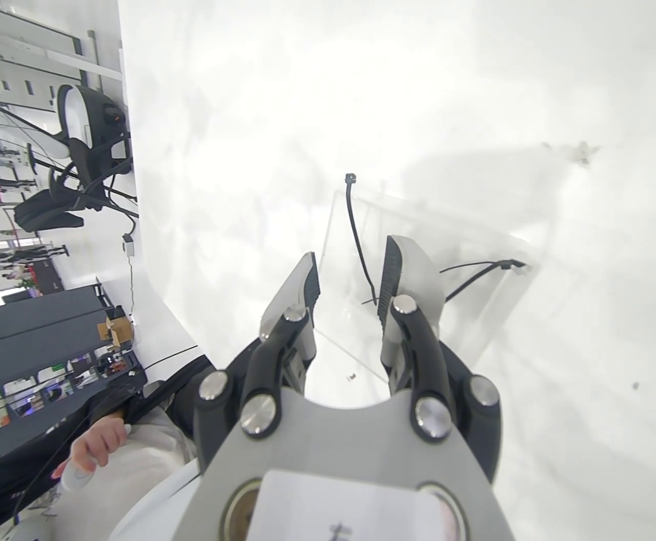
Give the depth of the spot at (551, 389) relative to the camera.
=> Depth: 11.9 centimetres.
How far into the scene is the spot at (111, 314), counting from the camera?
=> It's 377.1 centimetres away.
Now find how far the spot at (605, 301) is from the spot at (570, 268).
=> I get 1.9 centimetres.
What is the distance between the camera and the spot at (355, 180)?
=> About 15.4 centimetres from the camera.
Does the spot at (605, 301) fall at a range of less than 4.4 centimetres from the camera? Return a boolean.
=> false
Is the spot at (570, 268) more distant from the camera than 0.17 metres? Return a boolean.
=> false
